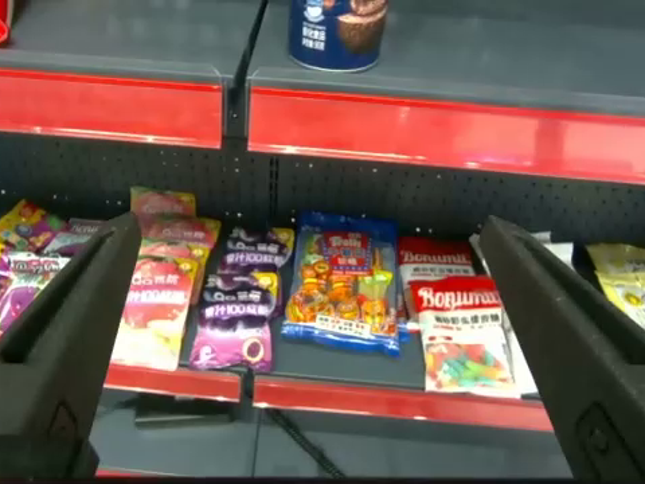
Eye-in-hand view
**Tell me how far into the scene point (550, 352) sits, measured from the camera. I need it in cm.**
About 9.7 cm.

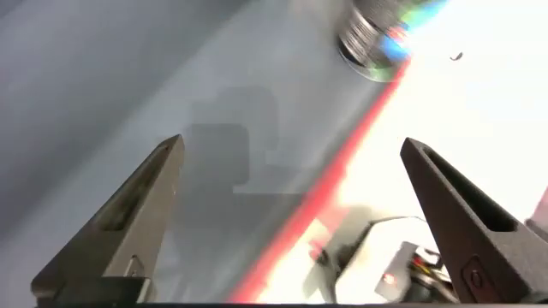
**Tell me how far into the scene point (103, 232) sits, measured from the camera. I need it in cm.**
About 7.5 cm.

